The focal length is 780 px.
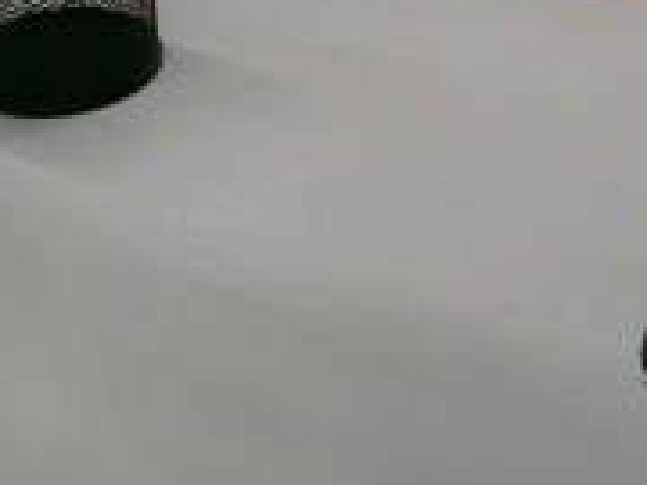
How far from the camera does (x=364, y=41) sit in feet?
1.089

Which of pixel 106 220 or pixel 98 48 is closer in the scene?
pixel 106 220

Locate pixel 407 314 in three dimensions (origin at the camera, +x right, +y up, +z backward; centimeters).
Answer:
(2.2, -1.9, -21.6)

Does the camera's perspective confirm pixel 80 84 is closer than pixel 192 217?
No

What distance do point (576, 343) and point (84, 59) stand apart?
18.9 centimetres

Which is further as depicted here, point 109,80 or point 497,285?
point 109,80

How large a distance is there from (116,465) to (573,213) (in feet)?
0.508

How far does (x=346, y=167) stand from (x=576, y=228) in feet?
0.241

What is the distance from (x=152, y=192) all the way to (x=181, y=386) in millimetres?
80

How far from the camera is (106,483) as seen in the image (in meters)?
0.174

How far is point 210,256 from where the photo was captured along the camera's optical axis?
0.755 feet

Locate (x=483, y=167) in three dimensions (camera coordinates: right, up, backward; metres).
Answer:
(0.052, 0.026, -0.267)

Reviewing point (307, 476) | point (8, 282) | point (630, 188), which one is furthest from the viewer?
point (630, 188)

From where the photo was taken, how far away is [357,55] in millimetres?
321

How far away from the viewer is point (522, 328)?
0.701 ft

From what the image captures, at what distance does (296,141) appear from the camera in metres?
0.275

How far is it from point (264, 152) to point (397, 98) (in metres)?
0.061

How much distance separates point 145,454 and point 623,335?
0.125 m

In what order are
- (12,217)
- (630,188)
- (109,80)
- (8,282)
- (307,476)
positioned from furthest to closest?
(109,80), (630,188), (12,217), (8,282), (307,476)

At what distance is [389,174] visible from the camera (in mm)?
262

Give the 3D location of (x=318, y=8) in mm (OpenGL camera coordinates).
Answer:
(-3, 108, -355)

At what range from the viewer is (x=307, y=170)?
262mm

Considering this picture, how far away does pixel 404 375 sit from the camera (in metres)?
0.201
